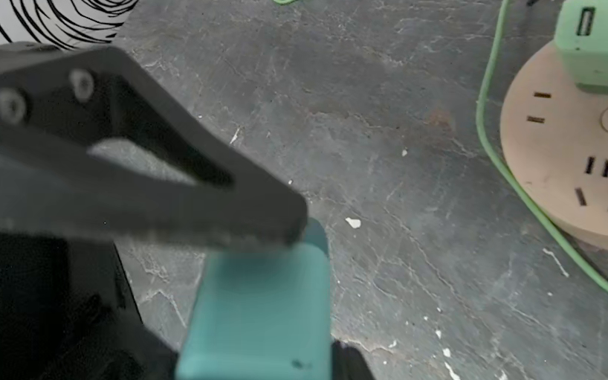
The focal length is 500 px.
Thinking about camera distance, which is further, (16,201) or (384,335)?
(384,335)

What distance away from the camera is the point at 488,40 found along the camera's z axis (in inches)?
12.54

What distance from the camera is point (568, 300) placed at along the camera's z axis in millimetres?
263

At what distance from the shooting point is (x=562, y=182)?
24.8 cm

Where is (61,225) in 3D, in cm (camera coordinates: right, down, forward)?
(-4.4, 0.6, 8.9)

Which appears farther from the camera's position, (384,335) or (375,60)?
(375,60)

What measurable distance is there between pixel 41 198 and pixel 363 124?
0.289 metres

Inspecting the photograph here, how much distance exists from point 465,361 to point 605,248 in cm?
8.5

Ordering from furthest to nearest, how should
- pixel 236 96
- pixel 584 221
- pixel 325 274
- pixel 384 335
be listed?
pixel 236 96
pixel 384 335
pixel 584 221
pixel 325 274

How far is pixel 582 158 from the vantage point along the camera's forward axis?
0.804ft

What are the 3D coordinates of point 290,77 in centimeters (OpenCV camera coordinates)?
(-1.2, -9.1, 41.5)

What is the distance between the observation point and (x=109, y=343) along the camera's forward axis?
0.155 meters

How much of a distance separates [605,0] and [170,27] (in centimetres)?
46.3

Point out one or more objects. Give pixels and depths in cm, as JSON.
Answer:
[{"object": "plug", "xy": [253, 364], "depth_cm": 8.3}]

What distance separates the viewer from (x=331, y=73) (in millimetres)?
389

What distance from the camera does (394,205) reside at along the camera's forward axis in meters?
0.329

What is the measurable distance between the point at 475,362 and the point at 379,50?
0.196 m

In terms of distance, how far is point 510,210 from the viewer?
28.8 centimetres
